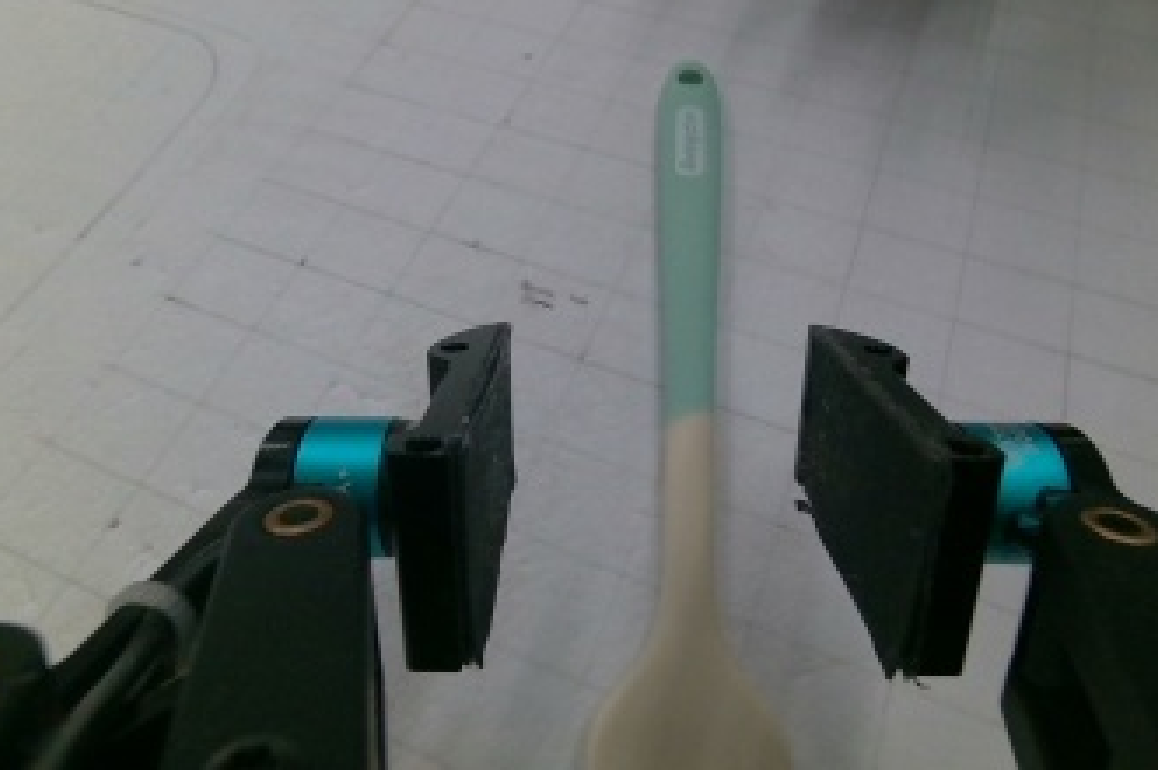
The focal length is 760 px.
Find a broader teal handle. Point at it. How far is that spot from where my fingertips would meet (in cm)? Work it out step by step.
Where the fingertips would meet: pixel (655, 391), depth ≈ 11.2 cm
Broader teal handle: pixel (690, 110), depth ≈ 20.0 cm
Ahead = object depth - fingertip depth = 20.0 - 11.2 = 8.8 cm
Right of the fingertips ≈ 1.8 cm
Down from the fingertips ≈ -6.9 cm
Distance = sqrt(ahead^2 + right^2 + down^2) = sqrt(8.8^2 + 1.8^2 + (-6.9)^2) = 11.3 cm
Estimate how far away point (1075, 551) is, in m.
0.064
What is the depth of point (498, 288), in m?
0.170
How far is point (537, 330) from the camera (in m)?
0.164
